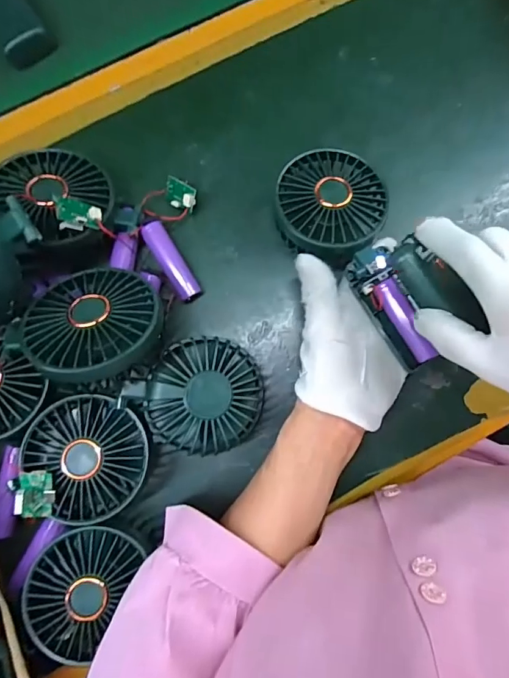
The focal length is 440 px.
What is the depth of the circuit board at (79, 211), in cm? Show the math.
Endpoints: (55, 209), (102, 219)
Actual size ~ 3.4 cm
Apparent size = sqrt((102 - 55)**2 + (219 - 209)**2) = 48 px
Distance = focal length * actual size / apparent size = 440 * 3.4 / 48 = 31.2 cm
